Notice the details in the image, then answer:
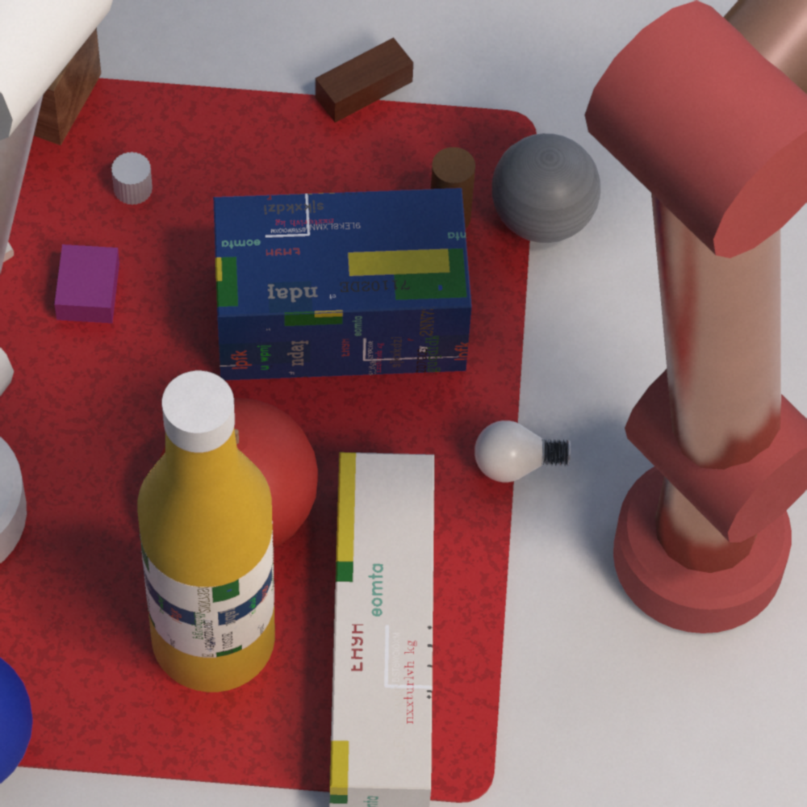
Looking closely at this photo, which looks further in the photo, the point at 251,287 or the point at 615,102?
the point at 251,287

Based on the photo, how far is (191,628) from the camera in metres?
1.399

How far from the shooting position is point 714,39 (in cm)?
109.8

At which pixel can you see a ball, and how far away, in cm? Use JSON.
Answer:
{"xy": [545, 188], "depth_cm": 154.5}

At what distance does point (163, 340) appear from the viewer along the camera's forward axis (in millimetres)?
1556

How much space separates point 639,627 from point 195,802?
23.4 centimetres

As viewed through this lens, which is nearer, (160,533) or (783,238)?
(160,533)

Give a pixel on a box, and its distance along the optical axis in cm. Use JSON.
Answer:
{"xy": [341, 283], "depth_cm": 150.0}

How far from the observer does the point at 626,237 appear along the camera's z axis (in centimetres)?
159.7

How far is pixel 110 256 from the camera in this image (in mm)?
1562

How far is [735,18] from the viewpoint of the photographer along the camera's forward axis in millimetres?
1132

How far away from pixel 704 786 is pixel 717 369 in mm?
271

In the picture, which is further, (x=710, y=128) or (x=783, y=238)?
(x=783, y=238)

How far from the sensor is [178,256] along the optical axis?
158.1cm

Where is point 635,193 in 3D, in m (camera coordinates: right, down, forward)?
(0.123, -0.112, 1.611)

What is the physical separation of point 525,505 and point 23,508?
0.249 metres

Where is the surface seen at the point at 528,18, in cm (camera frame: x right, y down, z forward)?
(6.8, -21.1, 166.5)

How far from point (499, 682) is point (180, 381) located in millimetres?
276

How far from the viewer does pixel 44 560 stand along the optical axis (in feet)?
4.895
